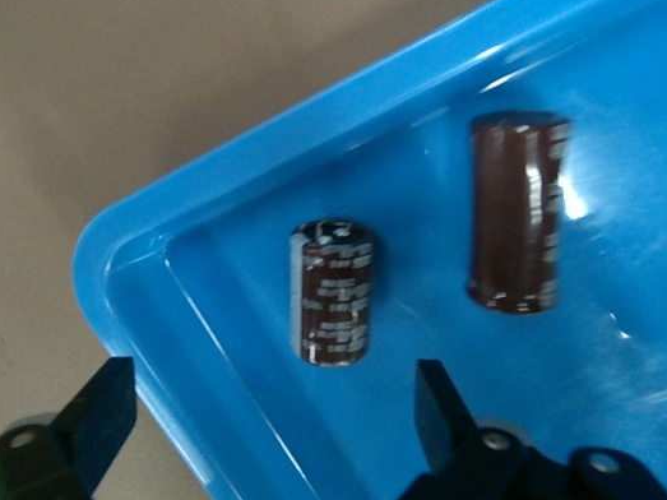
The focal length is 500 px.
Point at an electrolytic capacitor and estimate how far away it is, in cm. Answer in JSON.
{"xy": [519, 144], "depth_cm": 13.9}
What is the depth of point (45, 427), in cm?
11.3
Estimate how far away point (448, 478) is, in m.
0.088
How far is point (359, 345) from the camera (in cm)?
17.1
